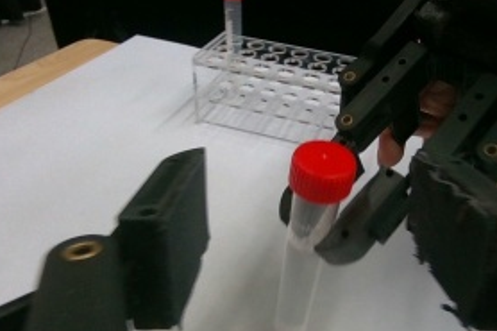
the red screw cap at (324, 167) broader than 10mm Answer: yes
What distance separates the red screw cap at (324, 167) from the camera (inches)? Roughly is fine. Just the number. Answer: 5
